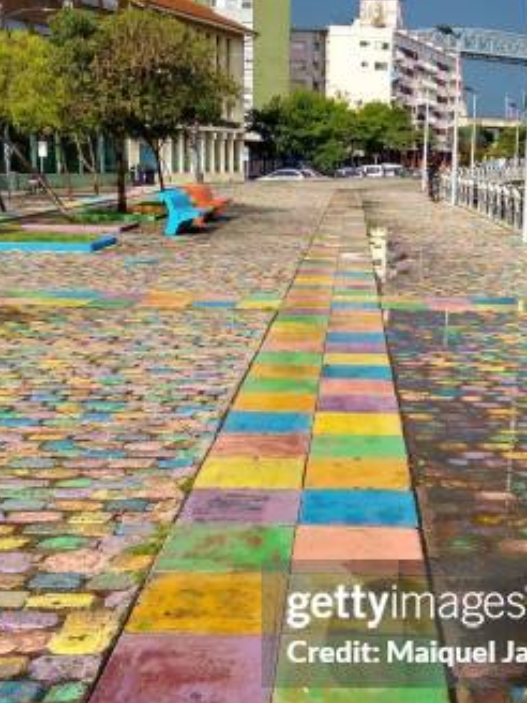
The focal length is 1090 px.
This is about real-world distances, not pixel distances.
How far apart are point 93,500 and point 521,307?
29.5ft

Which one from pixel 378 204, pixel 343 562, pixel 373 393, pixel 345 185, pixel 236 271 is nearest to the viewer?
pixel 343 562

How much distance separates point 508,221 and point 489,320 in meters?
19.2

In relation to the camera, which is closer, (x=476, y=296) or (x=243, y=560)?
(x=243, y=560)

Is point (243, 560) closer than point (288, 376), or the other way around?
point (243, 560)

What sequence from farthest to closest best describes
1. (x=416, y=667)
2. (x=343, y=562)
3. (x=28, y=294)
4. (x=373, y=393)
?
1. (x=28, y=294)
2. (x=373, y=393)
3. (x=343, y=562)
4. (x=416, y=667)

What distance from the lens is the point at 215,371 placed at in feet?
29.9

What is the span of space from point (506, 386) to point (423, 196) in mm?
46526

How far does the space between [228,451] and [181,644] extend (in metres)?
2.63

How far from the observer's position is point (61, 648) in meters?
3.80

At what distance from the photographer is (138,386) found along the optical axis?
846cm

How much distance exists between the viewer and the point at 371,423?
7.15 metres

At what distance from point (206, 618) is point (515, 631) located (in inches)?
44.7

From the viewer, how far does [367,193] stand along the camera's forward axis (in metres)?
56.3

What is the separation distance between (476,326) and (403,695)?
339 inches

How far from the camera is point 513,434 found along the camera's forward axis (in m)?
6.92

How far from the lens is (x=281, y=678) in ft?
11.7

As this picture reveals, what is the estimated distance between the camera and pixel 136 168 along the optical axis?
194 ft

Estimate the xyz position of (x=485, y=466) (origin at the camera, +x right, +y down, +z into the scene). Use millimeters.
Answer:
(1263, 652, 6132)

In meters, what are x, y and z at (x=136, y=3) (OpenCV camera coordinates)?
(-7.55, -20.69, 66.34)

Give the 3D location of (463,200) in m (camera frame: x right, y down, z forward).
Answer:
(8.39, -6.31, 45.63)

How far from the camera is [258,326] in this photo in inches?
461
